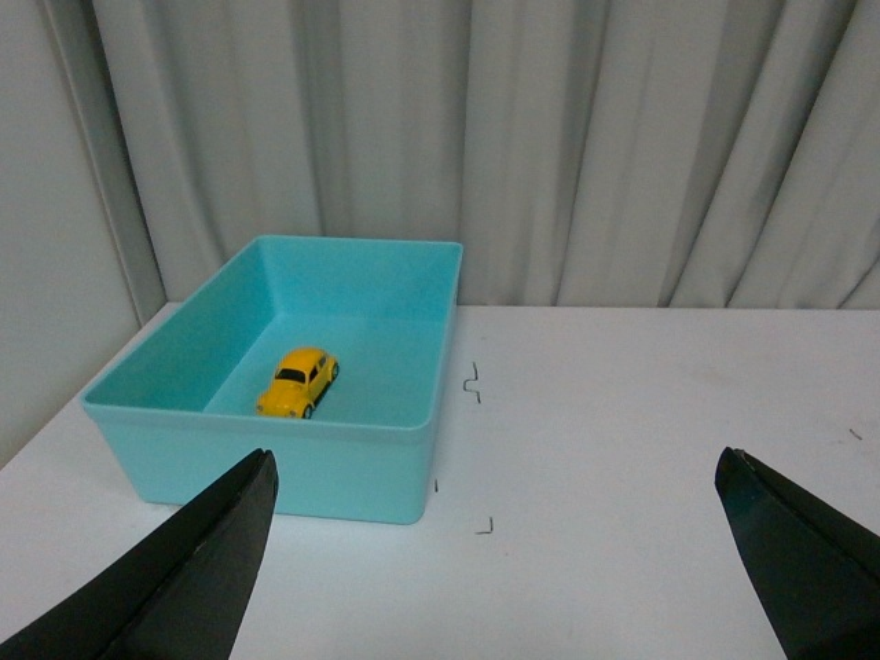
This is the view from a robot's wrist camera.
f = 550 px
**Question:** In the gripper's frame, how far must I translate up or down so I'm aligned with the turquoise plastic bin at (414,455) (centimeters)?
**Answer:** down: 17.7

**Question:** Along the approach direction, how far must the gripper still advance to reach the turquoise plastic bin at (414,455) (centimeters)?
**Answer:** 19.5

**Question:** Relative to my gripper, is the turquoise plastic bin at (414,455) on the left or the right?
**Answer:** left

